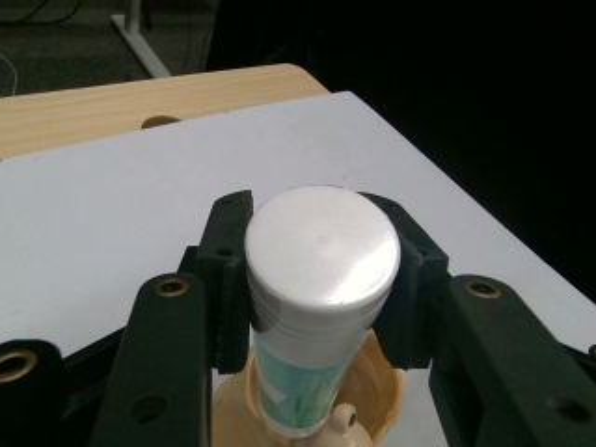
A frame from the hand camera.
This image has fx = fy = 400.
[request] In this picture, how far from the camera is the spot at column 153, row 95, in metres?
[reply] 0.412 m
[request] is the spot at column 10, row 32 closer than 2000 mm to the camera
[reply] yes
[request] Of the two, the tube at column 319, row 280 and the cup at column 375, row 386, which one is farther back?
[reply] the cup
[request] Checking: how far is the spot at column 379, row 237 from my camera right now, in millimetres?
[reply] 90 mm
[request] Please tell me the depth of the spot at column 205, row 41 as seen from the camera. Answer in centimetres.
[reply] 168.6 cm
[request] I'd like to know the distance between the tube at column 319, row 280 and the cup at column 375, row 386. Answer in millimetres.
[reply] 138 mm
